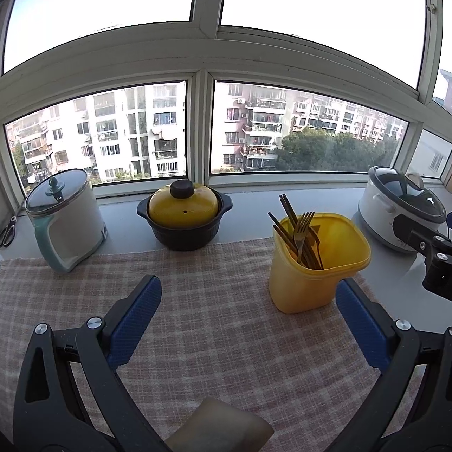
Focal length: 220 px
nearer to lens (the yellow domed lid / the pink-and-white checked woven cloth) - The pink-and-white checked woven cloth.
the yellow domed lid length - 14.3cm.
